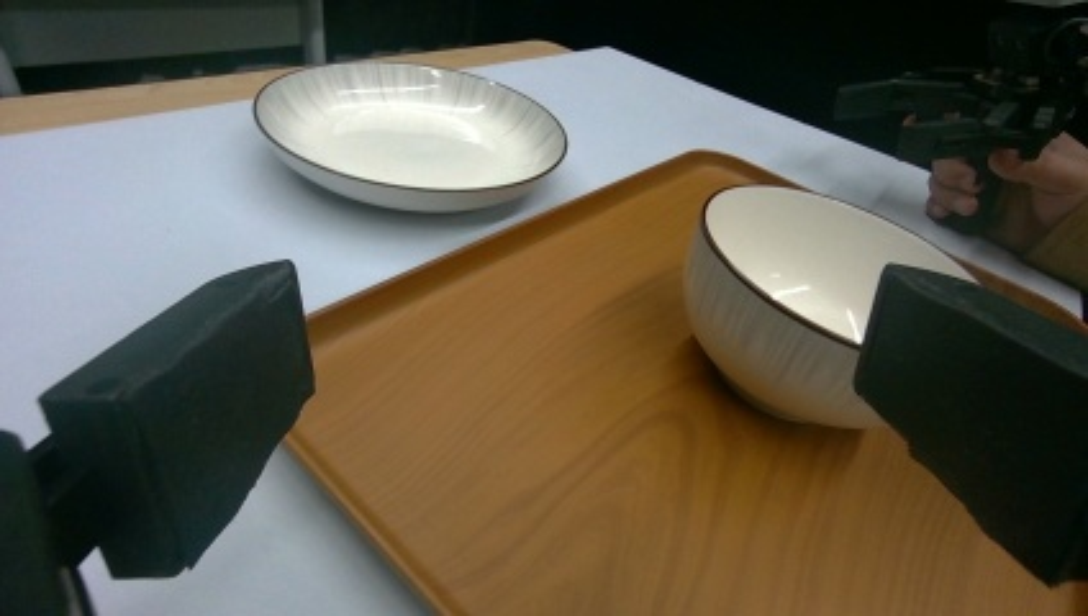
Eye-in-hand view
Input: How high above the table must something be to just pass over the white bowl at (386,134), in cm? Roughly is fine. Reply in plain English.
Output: It reaches 3 cm.
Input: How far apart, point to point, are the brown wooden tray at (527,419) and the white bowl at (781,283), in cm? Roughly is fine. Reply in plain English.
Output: I get 14 cm.
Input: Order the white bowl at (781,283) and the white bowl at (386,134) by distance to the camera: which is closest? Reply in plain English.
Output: I'd say the white bowl at (781,283).
